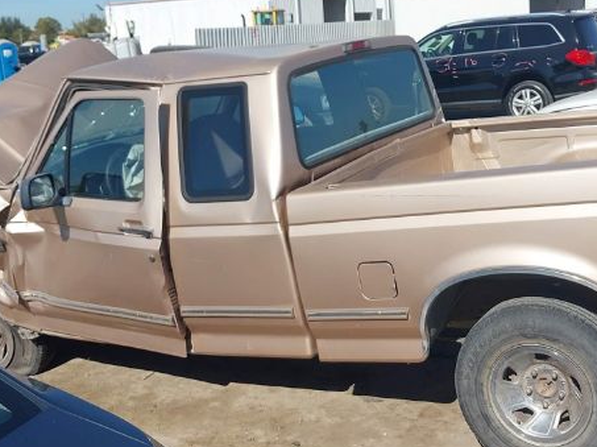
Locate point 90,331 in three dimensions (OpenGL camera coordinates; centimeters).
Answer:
(-113, -59, -479)

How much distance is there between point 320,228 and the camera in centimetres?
375

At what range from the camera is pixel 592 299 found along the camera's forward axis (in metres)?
3.58

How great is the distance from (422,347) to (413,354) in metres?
0.07

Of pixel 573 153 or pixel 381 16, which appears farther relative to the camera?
pixel 381 16

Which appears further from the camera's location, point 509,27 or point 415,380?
point 509,27

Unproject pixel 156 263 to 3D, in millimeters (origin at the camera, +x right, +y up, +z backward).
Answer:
(-692, -190, -4237)

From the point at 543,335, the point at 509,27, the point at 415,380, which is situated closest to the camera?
the point at 543,335

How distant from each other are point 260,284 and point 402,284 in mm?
725

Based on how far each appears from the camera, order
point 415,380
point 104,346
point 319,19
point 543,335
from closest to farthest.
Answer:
point 543,335 → point 415,380 → point 104,346 → point 319,19

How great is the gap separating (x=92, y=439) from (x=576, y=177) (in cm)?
198

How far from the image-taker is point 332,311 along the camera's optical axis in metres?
3.88

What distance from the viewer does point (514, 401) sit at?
3661mm

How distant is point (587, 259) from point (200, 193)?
6.08ft

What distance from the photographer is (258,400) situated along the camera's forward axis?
4798mm

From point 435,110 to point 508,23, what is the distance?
10227 mm

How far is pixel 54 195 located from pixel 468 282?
217cm

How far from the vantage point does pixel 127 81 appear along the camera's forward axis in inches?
170

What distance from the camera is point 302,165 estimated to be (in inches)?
158

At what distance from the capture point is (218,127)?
13.5 ft

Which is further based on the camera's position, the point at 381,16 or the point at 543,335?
the point at 381,16

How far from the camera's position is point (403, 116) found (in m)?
5.06

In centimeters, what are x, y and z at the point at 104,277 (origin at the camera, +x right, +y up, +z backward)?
(-99, -27, -449)
